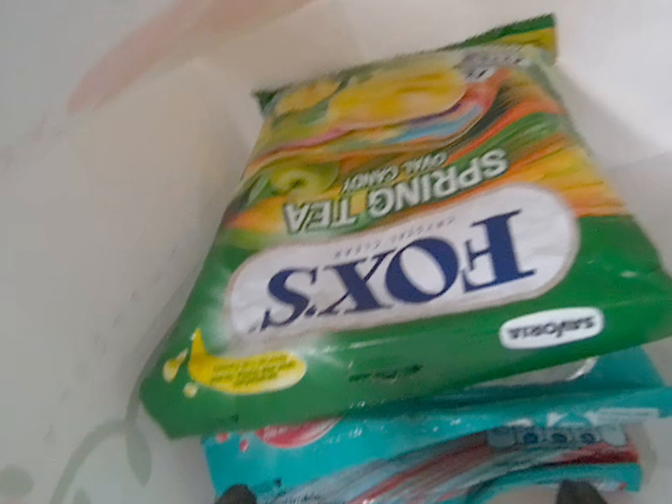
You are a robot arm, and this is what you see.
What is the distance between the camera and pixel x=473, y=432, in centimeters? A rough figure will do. 15 cm
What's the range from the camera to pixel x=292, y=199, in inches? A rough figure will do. 7 in
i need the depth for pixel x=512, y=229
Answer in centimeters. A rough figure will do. 14 cm
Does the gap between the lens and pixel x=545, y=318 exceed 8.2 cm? yes
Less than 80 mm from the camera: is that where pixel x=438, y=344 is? no
